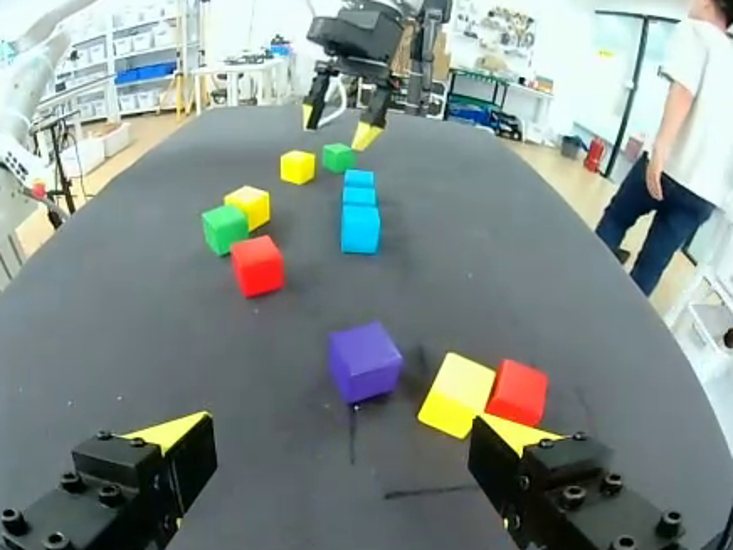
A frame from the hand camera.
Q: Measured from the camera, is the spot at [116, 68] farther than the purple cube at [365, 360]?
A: Yep
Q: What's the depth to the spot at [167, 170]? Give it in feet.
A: 1.4
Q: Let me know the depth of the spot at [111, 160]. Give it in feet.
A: 7.7
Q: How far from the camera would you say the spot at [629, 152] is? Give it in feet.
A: 11.1
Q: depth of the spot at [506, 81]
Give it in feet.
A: 11.5
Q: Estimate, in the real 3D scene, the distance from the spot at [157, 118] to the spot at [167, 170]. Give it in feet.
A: 13.4
